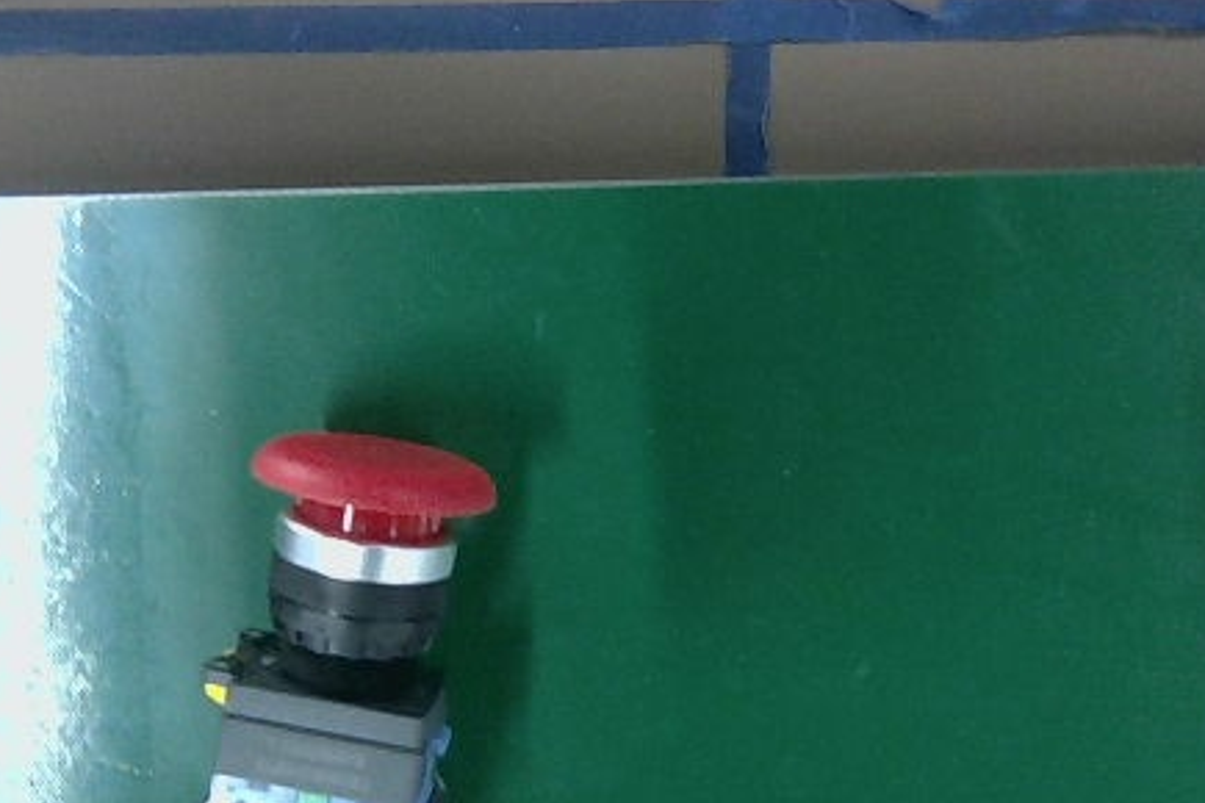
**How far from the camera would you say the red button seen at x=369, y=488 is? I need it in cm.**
Depth: 20.4cm.

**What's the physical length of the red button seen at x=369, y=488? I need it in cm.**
About 3.9cm.

